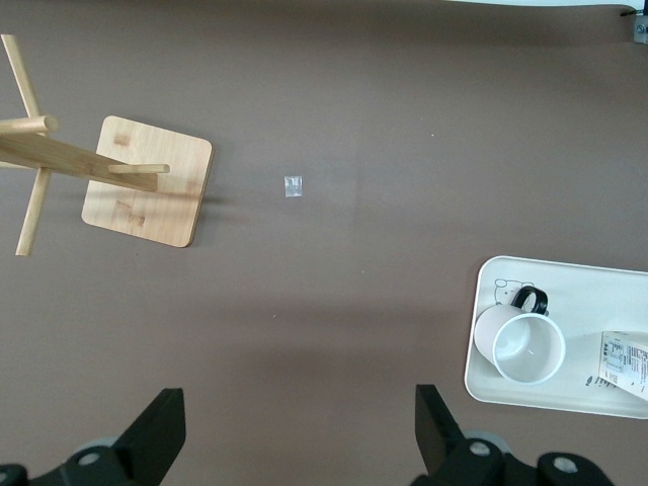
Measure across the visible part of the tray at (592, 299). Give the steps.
True size ≈ 21.9 cm
Opposite edges: (554, 408), (570, 264)
Size in the image = √((570 - 554)² + (408 - 264)²) = 145 px
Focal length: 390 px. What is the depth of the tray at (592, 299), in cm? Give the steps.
Distance = focal length · true size / size in the image = 390 · 21.9 / 145 = 58.9 cm
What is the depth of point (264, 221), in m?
0.576
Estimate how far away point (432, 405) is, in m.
0.130
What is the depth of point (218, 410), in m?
0.588
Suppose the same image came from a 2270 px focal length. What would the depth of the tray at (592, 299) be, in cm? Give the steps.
Distance = focal length · true size / size in the image = 2270 · 21.9 / 145 = 342.8 cm
